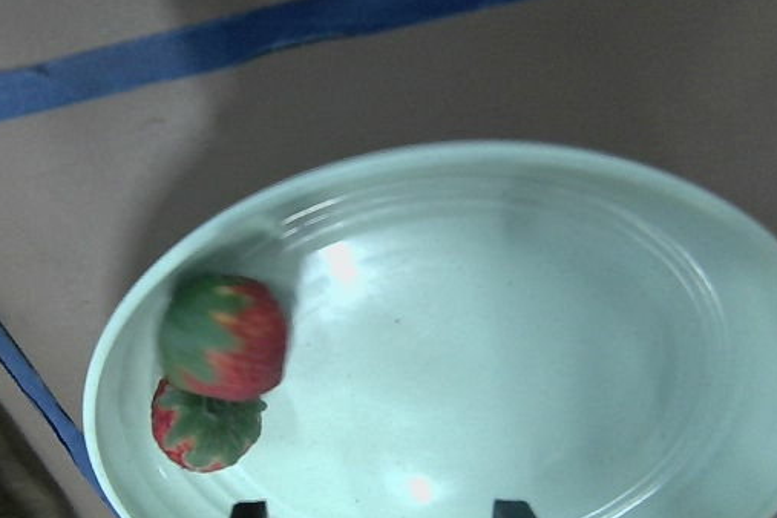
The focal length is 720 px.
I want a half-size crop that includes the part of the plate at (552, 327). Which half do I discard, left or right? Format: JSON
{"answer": "left"}
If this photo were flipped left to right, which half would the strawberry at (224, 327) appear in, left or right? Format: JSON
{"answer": "right"}
